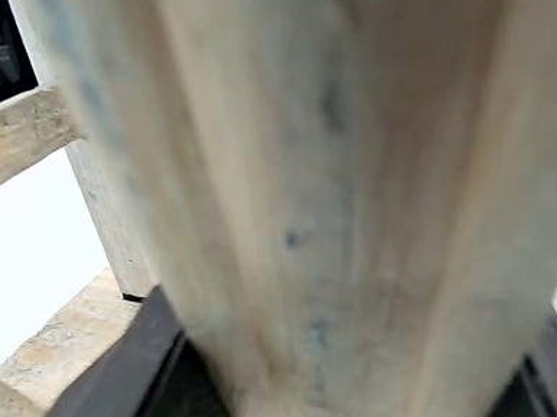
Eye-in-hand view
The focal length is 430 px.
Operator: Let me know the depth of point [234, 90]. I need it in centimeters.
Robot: approx. 4.4 cm
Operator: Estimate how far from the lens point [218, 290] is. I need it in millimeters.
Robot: approx. 60 mm
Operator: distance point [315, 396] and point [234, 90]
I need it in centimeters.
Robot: approx. 4.5 cm
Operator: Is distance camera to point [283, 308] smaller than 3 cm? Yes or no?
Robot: no
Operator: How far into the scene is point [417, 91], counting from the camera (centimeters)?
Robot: approx. 3.9 cm
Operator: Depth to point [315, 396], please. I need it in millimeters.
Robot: approx. 64 mm
